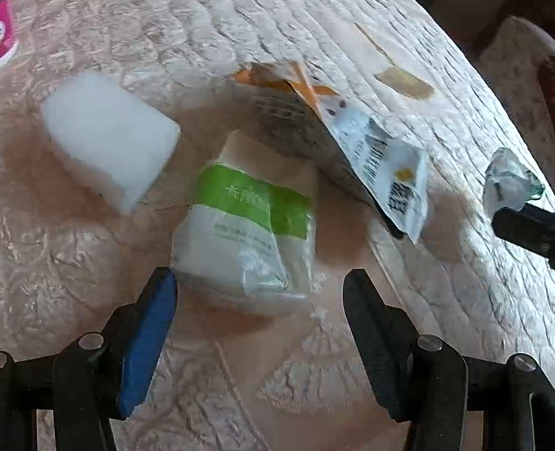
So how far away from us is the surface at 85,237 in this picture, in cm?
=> 13.3 centimetres
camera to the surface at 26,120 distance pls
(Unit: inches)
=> 5.6 inches
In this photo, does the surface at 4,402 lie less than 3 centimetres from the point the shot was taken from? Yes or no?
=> no
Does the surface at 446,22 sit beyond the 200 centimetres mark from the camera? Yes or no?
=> no
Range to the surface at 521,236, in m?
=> 0.162 metres
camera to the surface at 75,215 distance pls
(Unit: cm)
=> 13.4 centimetres
